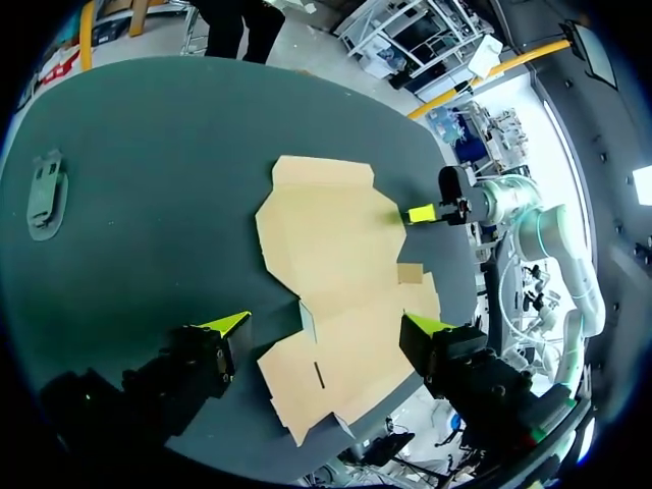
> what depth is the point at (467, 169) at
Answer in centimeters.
about 315.7 cm
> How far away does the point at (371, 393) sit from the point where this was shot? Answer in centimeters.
about 26.7 cm
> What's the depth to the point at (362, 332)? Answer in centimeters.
about 28.5 cm
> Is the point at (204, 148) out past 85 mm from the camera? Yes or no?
yes
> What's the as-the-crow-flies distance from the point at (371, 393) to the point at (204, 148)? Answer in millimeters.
about 414 mm
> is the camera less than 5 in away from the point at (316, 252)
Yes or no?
no
